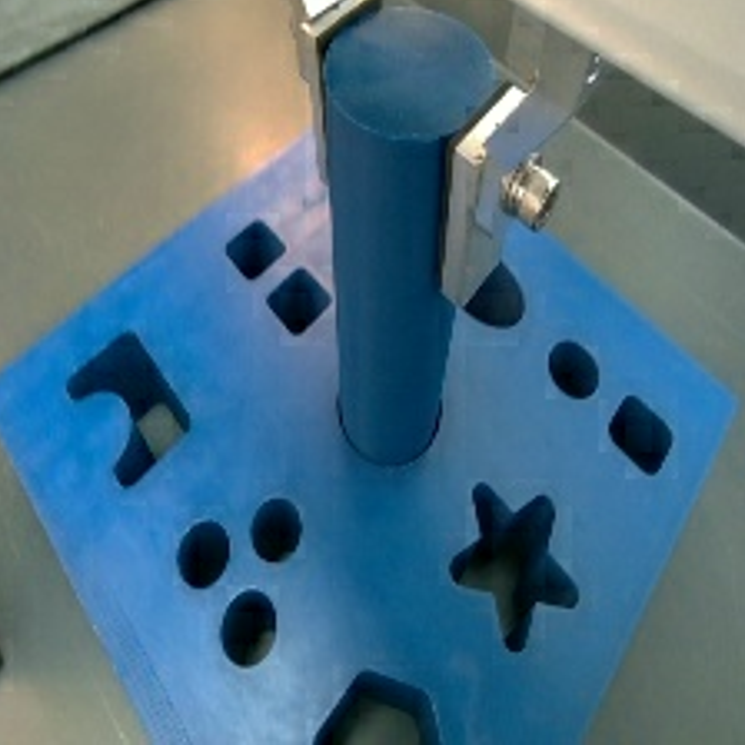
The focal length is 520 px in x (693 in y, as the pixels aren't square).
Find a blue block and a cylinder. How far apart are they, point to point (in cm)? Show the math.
Blue block: at (184, 453), depth ≈ 19.8 cm
Cylinder: at (400, 84), depth ≈ 11.1 cm
Difference in the image plane ≈ 11.0 cm
Depth difference = 19.8 - 11.1 = 8.7 cm
Distance = √(difference in the image plane² + depth difference²) = √(11.0² + 8.7²) = 14.0 cm
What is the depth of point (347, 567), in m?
0.18
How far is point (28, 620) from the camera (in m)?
0.21
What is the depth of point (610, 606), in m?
0.18
